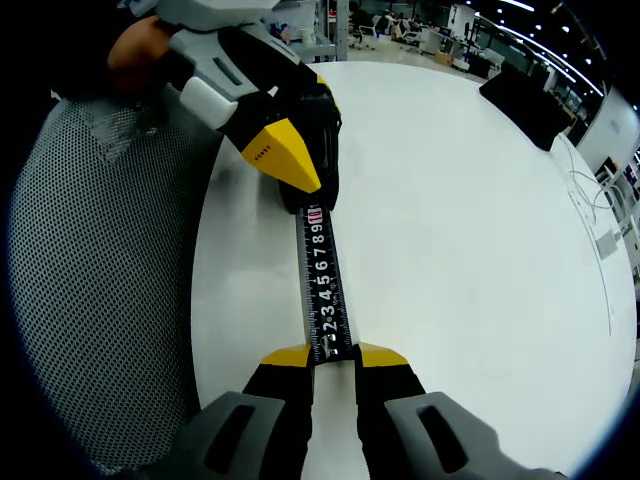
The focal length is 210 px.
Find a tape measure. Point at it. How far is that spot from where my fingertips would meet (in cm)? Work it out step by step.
Where the fingertips would meet: pixel (334, 342), depth ≈ 12.5 cm
Tape measure: pixel (321, 282), depth ≈ 13.4 cm
Forward = object depth − fingertip depth = 13.4 − 12.5 = 0.9 cm
Right of the fingertips ≈ -0.8 cm
Down from the fingertips ≈ -3.8 cm
Distance = √(forward² + right² + down²) = √(0.9² + (-0.8)² + (-3.8)²) = 4.0 cm
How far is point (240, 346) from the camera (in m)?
0.127
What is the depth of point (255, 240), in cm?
16.1
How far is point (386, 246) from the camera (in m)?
0.156
